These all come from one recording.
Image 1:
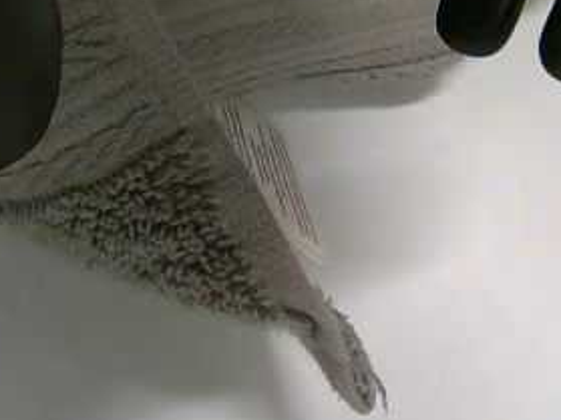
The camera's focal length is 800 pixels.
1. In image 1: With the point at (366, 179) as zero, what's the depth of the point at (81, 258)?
-7.3 cm
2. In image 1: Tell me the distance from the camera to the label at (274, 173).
21.3 cm
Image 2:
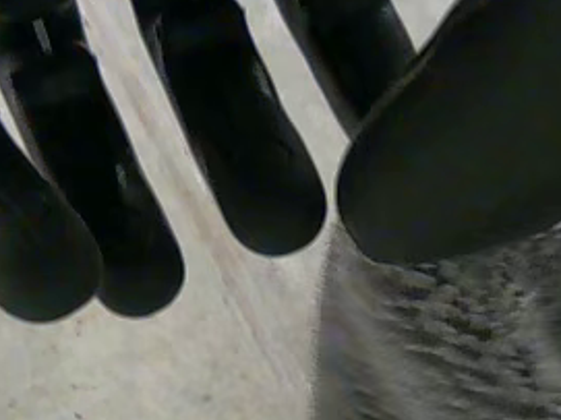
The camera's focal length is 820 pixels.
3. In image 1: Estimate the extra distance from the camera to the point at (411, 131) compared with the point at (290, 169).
4.5 cm
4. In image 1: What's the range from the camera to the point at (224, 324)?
17.9 cm
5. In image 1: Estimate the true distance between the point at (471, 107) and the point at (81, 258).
17.6 cm
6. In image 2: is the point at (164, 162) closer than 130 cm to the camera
yes
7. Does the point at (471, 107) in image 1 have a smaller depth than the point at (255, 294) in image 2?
yes
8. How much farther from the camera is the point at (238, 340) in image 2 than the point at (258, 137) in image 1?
40.7 cm
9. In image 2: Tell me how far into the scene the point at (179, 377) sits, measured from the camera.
60.3 cm
